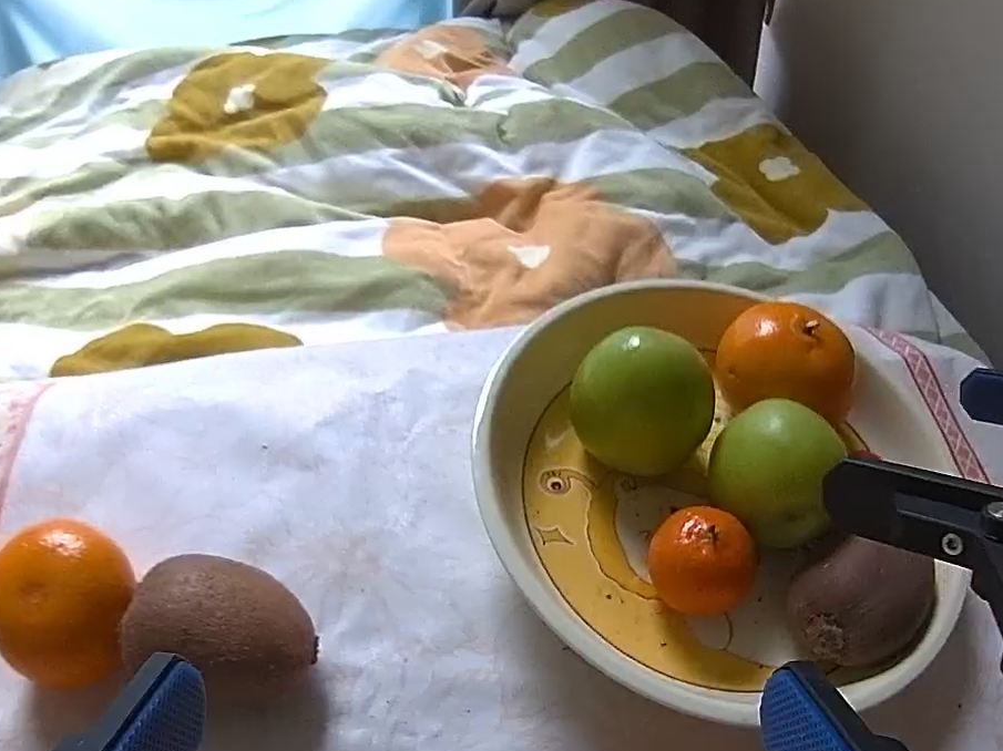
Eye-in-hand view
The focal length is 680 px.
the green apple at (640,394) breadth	2.1 inches
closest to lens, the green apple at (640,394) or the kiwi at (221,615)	the kiwi
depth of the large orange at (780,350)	9.5 inches
